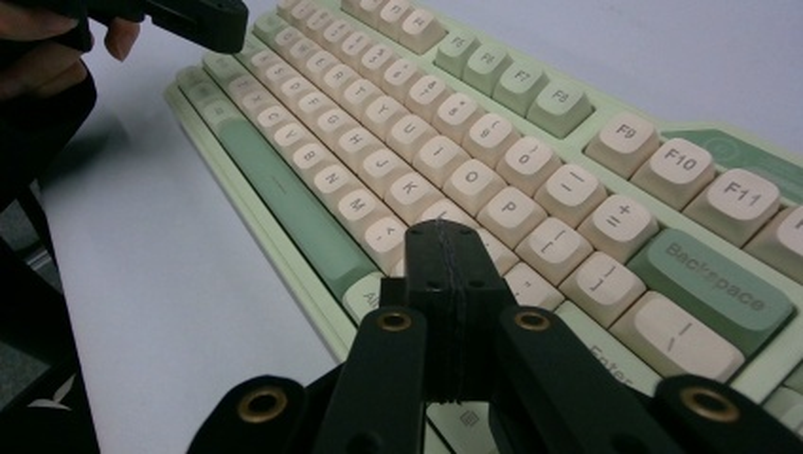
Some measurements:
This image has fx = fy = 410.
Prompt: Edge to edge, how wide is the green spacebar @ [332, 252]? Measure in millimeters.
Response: 18 millimeters

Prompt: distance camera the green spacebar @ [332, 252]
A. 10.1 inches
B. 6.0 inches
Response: B

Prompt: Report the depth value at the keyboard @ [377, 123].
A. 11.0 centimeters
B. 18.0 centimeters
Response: B

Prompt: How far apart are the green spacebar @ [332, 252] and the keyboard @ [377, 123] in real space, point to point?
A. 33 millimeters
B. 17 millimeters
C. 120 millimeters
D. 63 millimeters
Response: D

